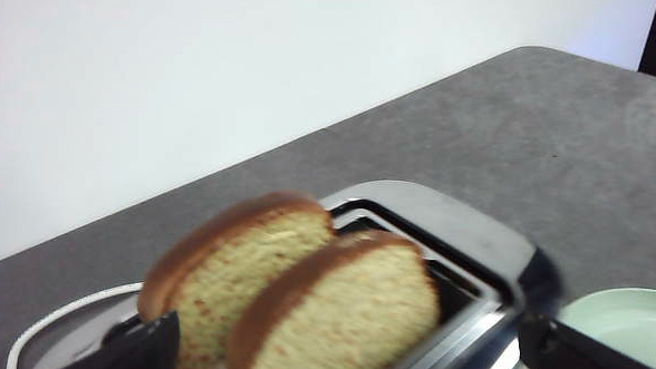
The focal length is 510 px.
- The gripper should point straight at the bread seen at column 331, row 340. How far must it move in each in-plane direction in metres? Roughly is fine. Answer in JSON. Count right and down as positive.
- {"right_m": -0.01, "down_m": 0.04}
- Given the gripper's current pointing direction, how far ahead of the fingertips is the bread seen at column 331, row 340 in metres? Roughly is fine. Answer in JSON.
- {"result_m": 0.06}
